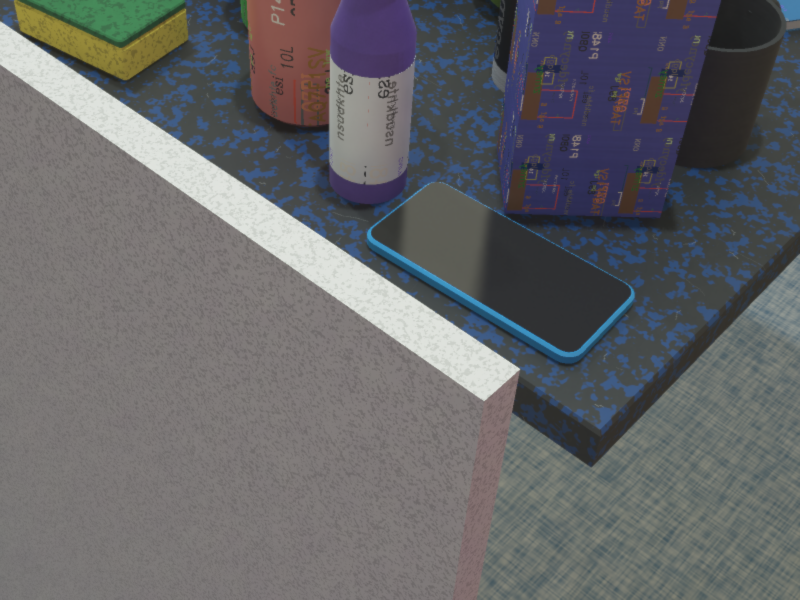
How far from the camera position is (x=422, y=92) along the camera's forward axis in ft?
2.515

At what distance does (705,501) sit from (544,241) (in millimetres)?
1127

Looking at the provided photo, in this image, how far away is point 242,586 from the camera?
25.92 inches

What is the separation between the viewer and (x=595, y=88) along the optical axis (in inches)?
24.47

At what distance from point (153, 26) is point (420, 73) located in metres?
0.178

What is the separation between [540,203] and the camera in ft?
2.230

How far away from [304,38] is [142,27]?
13.1cm

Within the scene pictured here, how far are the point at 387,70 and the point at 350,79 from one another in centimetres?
2.1

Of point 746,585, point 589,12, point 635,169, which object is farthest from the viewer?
point 746,585

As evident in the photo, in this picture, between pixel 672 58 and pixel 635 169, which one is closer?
pixel 672 58

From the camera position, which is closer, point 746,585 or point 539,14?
point 539,14

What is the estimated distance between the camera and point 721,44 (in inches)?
29.35

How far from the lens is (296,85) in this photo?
705mm

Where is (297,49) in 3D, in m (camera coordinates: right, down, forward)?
(-0.061, -0.148, 0.687)

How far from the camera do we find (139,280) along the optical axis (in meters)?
0.534

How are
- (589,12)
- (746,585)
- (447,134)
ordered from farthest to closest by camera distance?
(746,585) > (447,134) > (589,12)

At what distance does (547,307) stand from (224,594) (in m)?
0.259

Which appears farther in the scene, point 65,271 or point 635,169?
point 635,169

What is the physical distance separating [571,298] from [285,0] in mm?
236

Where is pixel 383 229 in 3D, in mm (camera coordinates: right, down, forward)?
(-9, -40, 659)

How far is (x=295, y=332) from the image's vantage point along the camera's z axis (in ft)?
1.504

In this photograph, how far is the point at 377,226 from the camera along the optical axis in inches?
26.00

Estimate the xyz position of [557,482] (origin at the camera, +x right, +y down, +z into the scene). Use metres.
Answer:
(0.229, 0.266, 1.686)
